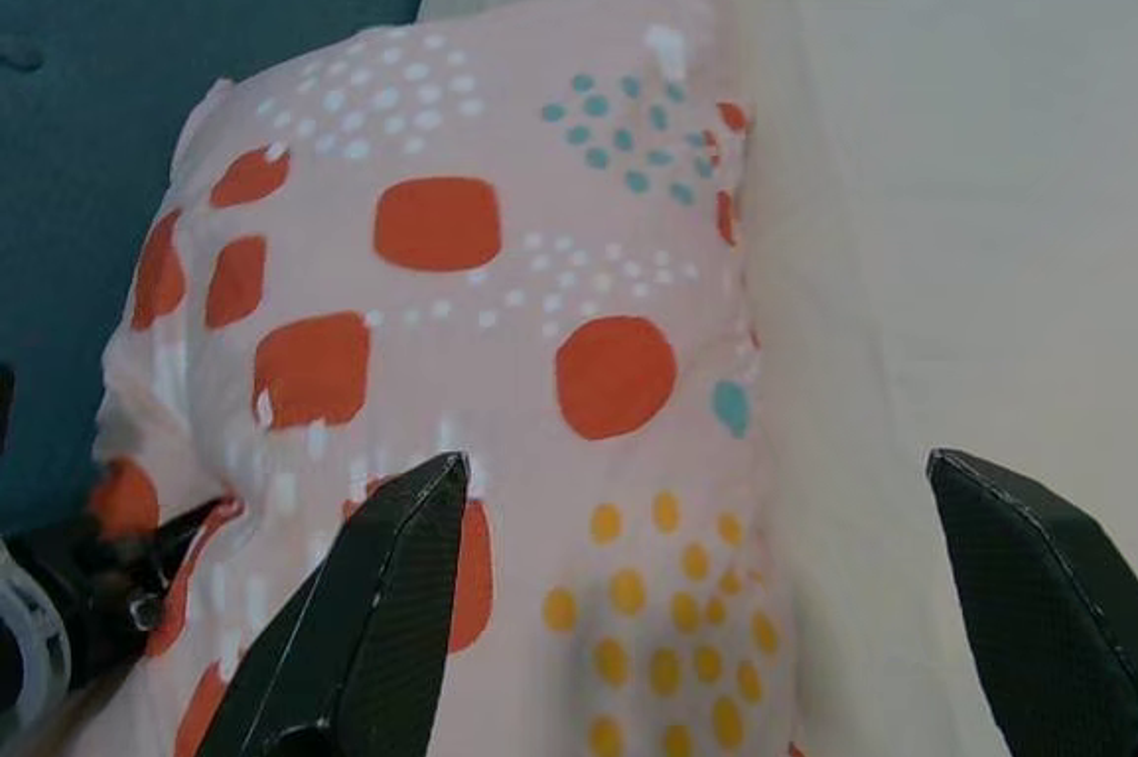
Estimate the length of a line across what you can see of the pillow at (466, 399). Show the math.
Actual size ≈ 32.9 cm
Endpoints: (105, 403), (755, 397)
Size in pixels = sqrt((755 - 105)^2 + (403 - 397)^2) = 650 px
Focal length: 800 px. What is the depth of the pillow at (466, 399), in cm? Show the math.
Depth = focal length * actual size / size in pixels = 800 * 32.9 / 650 = 40.5 cm
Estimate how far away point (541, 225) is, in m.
0.382
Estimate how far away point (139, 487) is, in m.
0.382
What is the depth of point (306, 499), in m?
0.330
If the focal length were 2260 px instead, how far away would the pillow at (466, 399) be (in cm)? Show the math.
Depth = focal length * actual size / size in pixels = 2260 * 32.9 / 650 = 114.4 cm
